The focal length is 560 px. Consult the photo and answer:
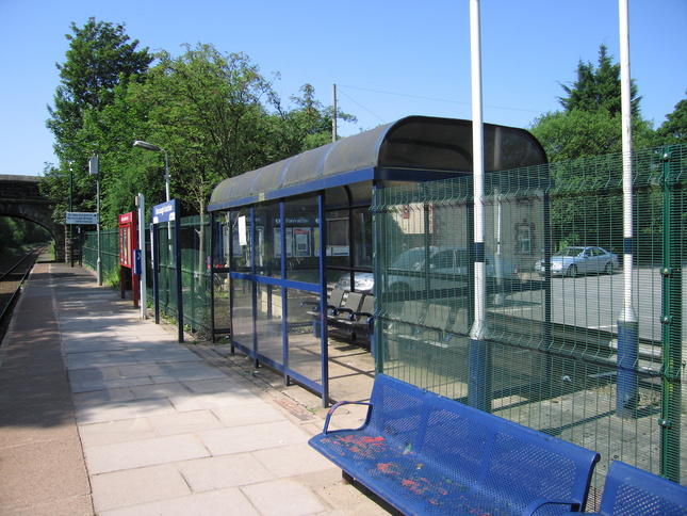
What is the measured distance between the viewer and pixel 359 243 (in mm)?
9188

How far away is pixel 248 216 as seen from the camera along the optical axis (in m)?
7.68

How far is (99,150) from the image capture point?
90.5 ft

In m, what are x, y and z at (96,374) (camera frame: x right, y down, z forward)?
(-3.31, 1.56, 7.46)

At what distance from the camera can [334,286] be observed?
32.1 ft

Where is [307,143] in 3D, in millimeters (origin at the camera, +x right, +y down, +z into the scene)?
(-1378, -4355, 21156)

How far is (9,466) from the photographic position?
4418 millimetres

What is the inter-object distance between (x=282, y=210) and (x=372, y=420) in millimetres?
3029

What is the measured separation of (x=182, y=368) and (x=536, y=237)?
571 cm

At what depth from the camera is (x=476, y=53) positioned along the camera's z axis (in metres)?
5.25

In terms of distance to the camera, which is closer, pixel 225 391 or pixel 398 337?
pixel 398 337

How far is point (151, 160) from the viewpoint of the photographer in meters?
19.5

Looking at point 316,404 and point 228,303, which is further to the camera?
point 228,303

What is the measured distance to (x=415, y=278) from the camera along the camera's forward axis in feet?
15.5

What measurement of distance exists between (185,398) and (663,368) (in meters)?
5.02

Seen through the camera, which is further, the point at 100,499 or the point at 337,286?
the point at 337,286

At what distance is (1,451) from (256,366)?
344 cm

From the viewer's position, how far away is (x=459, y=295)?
440cm

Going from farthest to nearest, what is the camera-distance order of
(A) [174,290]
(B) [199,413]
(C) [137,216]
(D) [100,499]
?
(C) [137,216], (A) [174,290], (B) [199,413], (D) [100,499]

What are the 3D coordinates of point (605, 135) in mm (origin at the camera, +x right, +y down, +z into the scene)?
(14869, -6921, 31562)

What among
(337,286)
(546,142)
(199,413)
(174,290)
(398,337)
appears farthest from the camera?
(546,142)

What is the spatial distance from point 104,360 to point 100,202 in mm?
23954

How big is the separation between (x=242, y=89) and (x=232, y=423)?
1242cm
